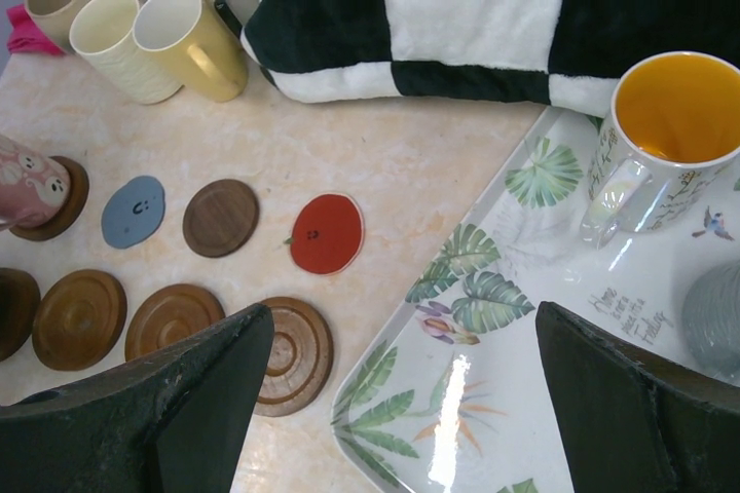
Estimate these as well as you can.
### Report the distance the leaf-print tray at (x=443, y=423) lies ahead of the fingertips along the gripper's heading. Use a full sentence.
The leaf-print tray at (x=443, y=423) lies ahead of the gripper tips, along the gripper axis, by 4.7 centimeters.

### How far the fingers are from the orange-lined mug at (x=679, y=125)? Use a full sentence.
Right now, the orange-lined mug at (x=679, y=125) is 31.1 centimeters from the gripper tips.

### For the next grasp on the leaf-print tray at (x=443, y=423), shift left or shift right? Use a full sentence.
To grasp the leaf-print tray at (x=443, y=423), the jaws have to slide right.

